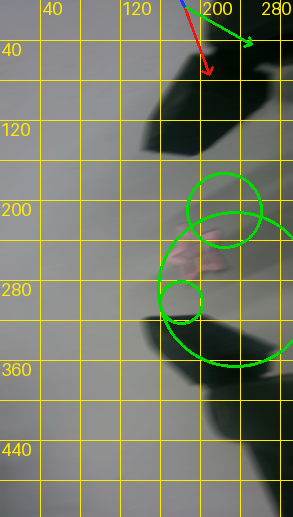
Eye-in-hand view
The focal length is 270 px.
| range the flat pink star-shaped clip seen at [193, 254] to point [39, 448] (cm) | 18 |
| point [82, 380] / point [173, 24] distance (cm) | 21 |
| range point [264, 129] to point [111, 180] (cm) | 8 |
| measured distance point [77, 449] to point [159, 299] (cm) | 12 |
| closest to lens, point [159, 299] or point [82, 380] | point [159, 299] |
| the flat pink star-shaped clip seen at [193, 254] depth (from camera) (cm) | 14 |
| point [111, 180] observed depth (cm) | 15 |
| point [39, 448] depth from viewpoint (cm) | 19 |
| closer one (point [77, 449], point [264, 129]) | point [264, 129] |
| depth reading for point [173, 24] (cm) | 13 |
